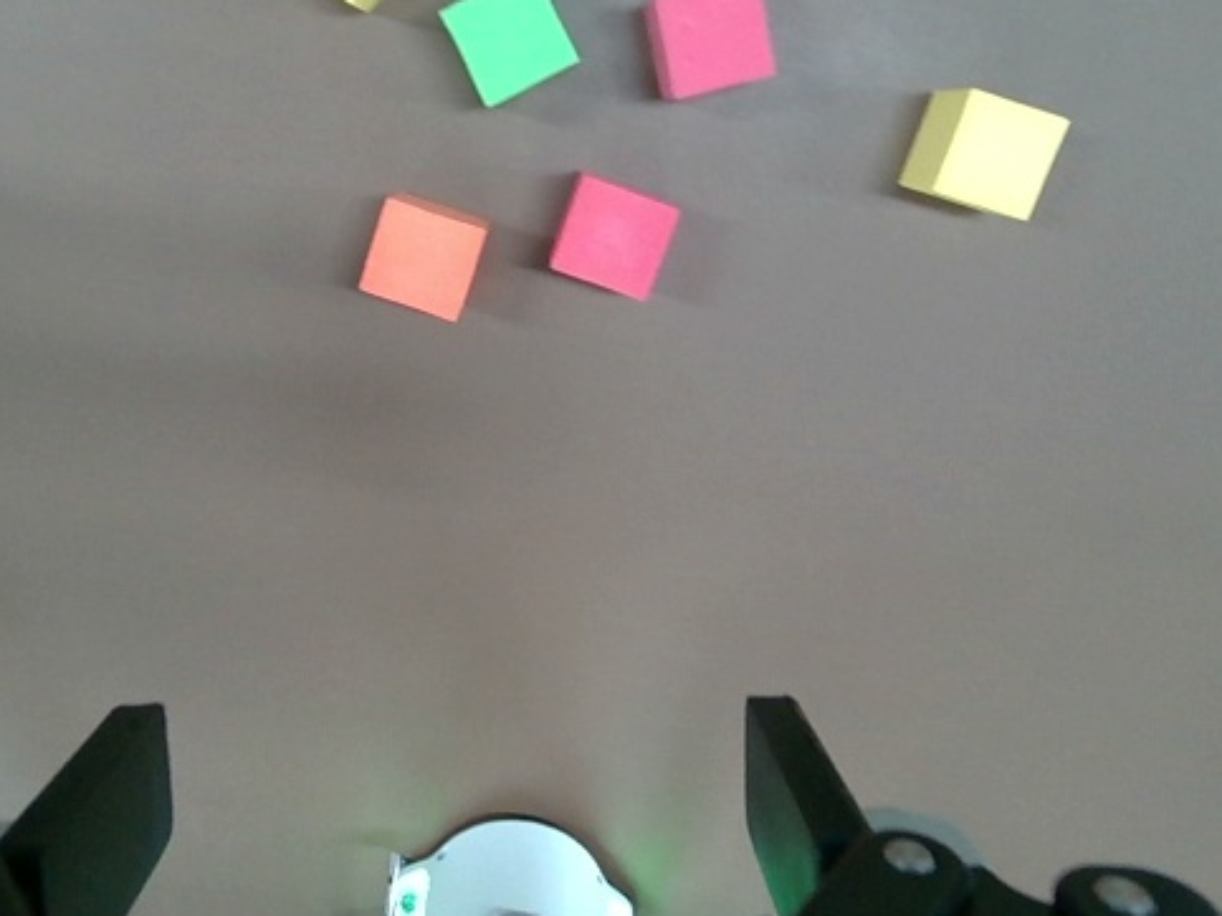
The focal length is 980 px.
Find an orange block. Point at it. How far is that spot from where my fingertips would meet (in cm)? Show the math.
Where the fingertips would meet: at (458, 717), depth ≈ 16.4 cm
Orange block: at (423, 256), depth ≈ 59.6 cm
Ahead = object depth - fingertip depth = 59.6 - 16.4 = 43.2 cm
Right of the fingertips ≈ -4.9 cm
Down from the fingertips ≈ -12.3 cm
Straight-line distance = sqrt(ahead^2 + right^2 + down^2) = sqrt(43.2^2 + (-4.9)^2 + (-12.3)^2) = 45.2 cm
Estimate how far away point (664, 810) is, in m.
0.755
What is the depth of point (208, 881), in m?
0.782
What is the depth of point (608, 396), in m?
0.676
